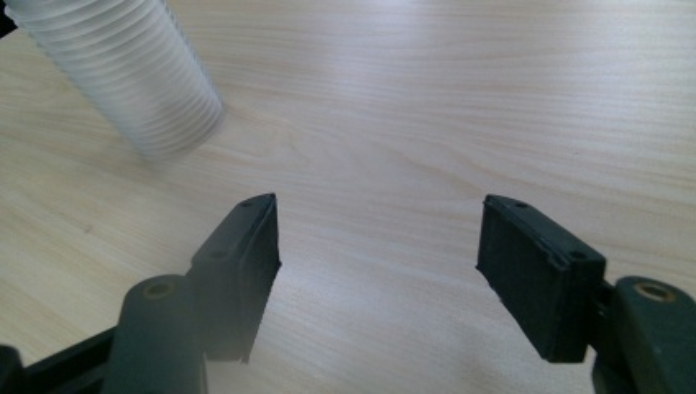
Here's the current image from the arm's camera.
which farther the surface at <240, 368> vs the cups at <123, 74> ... The cups at <123, 74>
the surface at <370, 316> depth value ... 14.7 cm
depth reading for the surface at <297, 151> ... 21.5 cm
